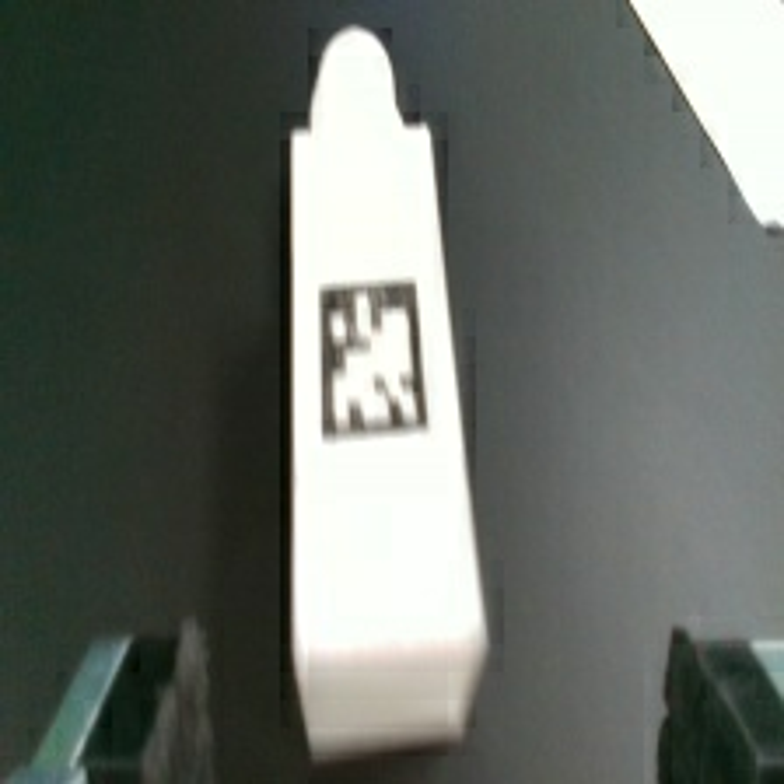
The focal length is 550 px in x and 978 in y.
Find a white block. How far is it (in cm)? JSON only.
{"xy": [390, 635], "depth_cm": 8.9}
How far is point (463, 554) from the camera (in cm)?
9.4
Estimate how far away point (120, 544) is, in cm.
12.3
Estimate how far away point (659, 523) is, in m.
0.131
